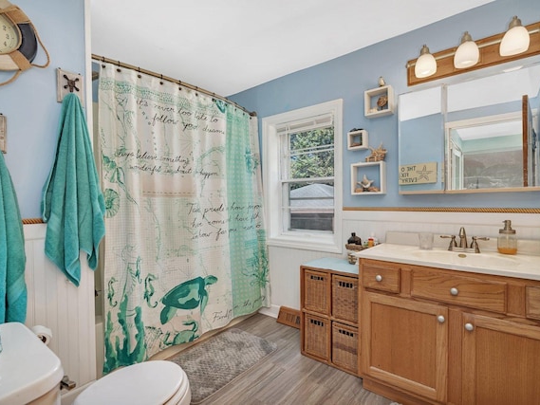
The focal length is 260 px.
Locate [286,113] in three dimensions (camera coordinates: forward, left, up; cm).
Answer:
(269, -17, 91)

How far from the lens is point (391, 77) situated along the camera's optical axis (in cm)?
205

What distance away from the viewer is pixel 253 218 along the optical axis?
9.12 ft

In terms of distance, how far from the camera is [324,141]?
8.72 ft

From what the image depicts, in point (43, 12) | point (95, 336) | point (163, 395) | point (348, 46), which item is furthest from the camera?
point (348, 46)

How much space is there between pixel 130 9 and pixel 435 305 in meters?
2.57

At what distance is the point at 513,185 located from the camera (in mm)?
1579

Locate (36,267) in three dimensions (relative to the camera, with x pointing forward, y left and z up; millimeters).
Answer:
(1372, 1177, -330)

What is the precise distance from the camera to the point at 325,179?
8.54 feet

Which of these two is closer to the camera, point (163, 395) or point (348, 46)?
point (163, 395)

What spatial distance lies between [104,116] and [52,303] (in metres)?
1.15

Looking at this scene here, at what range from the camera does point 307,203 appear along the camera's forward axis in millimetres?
2806

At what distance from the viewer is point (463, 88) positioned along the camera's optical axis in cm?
174

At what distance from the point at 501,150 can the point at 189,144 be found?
220 cm

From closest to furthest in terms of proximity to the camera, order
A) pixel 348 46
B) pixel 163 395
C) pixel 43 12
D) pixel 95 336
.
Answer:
pixel 163 395 → pixel 43 12 → pixel 95 336 → pixel 348 46

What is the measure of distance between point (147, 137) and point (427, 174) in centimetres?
205

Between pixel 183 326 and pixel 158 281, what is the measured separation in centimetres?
45

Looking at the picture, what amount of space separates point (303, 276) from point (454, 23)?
2118 mm

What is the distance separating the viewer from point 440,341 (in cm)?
139

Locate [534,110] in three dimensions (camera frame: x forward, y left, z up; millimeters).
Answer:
(1522, -1566, 545)

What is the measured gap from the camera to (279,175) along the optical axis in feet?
9.82

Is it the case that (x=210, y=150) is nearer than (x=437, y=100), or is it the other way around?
(x=437, y=100)

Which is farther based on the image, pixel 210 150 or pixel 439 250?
pixel 210 150
